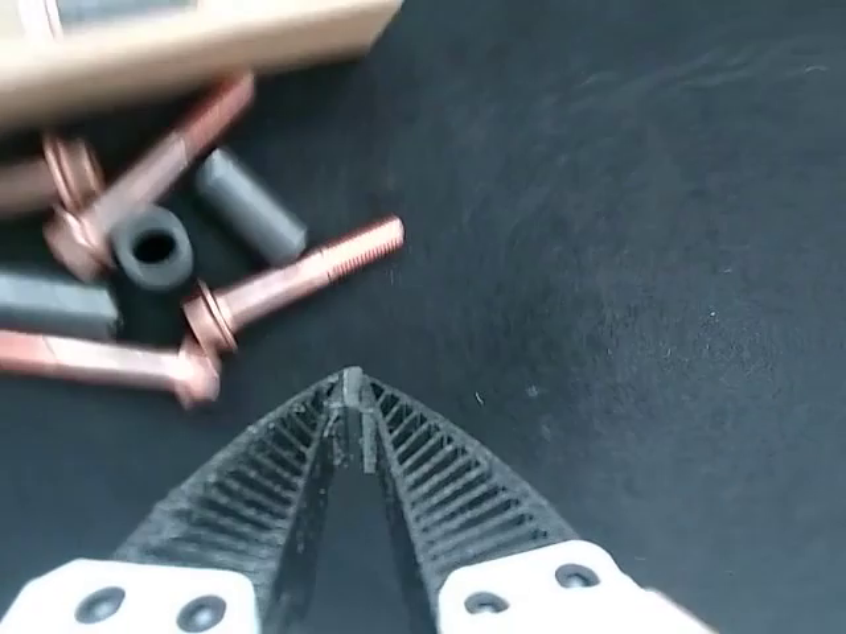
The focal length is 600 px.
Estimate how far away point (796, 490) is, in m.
0.251
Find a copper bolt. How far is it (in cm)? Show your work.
Location: (218, 313)
Edges: (191, 327), (378, 258)
Span in the image = √((378 − 191)² + (327 − 258)²) = 199 px
True span ≈ 6.7 cm
Depth = focal length × true span ÷ span in the image = 600 × 6.7 ÷ 199 = 20.2 cm
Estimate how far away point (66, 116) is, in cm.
18.6
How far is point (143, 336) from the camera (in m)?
0.193
